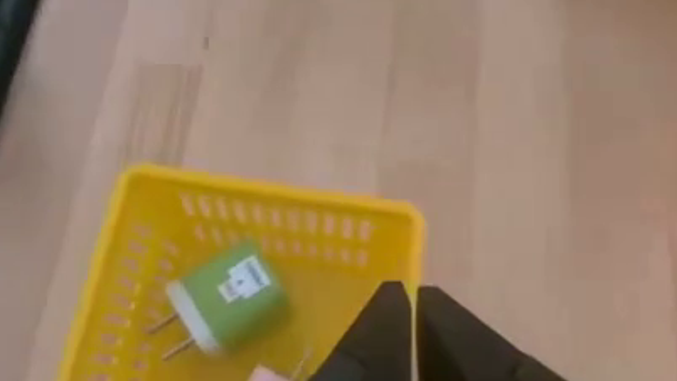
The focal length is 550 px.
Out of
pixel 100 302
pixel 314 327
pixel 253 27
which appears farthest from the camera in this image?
pixel 253 27

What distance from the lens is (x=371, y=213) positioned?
0.199 metres

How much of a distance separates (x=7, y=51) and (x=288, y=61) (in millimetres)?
141

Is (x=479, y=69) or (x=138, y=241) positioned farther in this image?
(x=479, y=69)

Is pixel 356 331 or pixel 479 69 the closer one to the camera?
pixel 356 331

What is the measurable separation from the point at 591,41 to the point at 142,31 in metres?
0.238

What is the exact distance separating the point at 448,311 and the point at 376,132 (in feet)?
0.618

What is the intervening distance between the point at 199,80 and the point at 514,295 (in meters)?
0.186

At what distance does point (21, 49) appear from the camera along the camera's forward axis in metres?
0.296

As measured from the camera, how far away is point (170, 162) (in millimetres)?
267

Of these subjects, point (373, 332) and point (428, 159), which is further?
point (428, 159)

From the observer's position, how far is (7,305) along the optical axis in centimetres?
24.1

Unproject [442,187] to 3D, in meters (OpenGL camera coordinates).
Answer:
(0.050, 0.001, -0.261)

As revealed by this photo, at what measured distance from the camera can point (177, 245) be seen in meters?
0.233

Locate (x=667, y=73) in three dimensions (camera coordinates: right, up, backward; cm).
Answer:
(17.5, 6.2, -28.6)

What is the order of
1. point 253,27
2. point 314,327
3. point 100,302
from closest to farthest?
1. point 100,302
2. point 314,327
3. point 253,27

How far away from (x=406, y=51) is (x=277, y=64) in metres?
0.067

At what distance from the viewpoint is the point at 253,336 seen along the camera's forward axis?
23.0 centimetres

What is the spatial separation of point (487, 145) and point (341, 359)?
21.5 centimetres

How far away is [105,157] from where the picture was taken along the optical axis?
0.269 m

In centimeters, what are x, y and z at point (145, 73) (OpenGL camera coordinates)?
(-9.6, 5.8, -28.7)

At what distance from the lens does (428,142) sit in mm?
271

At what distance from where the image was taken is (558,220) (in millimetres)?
255
